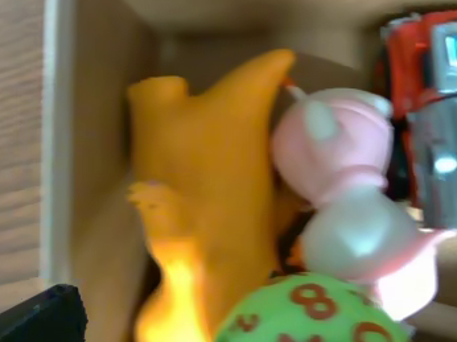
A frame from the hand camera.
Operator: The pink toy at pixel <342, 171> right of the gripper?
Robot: yes
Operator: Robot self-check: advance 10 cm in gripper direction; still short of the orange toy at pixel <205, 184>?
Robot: no
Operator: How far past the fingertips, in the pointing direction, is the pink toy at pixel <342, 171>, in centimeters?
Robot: 8.2
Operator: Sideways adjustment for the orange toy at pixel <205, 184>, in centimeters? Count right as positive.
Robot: -2.8
